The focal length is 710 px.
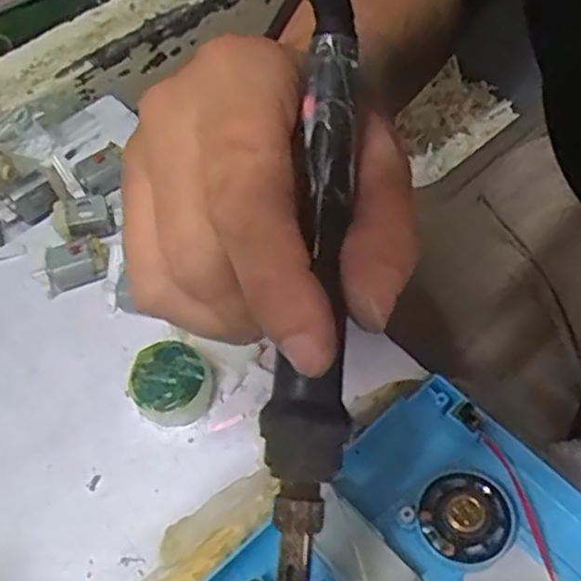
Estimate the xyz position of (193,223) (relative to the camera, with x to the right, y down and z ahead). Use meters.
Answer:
(-0.025, -0.017, 0.179)

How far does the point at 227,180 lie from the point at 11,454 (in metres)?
0.186

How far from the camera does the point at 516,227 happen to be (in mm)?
403

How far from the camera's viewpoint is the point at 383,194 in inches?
7.19

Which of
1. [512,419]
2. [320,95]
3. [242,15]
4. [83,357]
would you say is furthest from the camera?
[242,15]

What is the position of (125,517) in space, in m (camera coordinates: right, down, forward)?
(-0.064, 0.088, 0.272)

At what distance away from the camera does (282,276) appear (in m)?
0.161

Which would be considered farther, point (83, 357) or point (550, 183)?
point (550, 183)

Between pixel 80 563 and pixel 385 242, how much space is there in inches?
6.96

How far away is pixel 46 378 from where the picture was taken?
0.307 metres

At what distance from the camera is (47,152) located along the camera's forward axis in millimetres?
378

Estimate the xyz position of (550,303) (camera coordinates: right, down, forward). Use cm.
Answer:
(13.8, 0.7, 38.1)

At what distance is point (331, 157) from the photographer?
0.183 m

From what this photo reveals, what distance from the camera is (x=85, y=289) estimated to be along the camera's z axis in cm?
33.2

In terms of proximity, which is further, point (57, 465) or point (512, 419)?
point (512, 419)

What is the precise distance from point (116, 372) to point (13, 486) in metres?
0.062

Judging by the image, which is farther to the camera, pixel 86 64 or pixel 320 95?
pixel 86 64

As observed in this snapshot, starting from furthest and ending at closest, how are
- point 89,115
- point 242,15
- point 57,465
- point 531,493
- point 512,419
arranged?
point 242,15
point 89,115
point 512,419
point 57,465
point 531,493

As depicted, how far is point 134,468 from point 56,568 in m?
0.046

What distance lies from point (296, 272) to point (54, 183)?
0.231 metres

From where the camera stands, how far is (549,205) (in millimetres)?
395

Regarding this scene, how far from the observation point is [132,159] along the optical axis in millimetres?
203

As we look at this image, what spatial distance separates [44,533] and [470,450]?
165 mm
